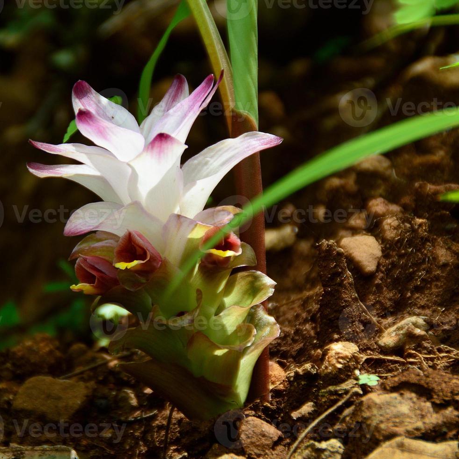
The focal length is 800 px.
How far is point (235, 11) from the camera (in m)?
0.38
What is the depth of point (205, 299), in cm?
36.8
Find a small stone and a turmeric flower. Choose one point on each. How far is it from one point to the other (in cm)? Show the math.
Small stone: at (390, 418), depth ≈ 33.3 cm
Turmeric flower: at (166, 243), depth ≈ 36.6 cm
Offset in the image plane ≈ 11.7 cm
Depth offset = 36.6 - 33.3 = 3.3 cm
Straight-line distance = √(offset in the image plane² + depth offset²) = √(11.7² + 3.3²) = 12.2 cm
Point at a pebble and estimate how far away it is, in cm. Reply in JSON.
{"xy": [414, 449], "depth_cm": 31.4}
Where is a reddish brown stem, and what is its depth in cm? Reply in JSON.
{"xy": [255, 240], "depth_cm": 38.4}
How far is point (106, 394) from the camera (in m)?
0.43
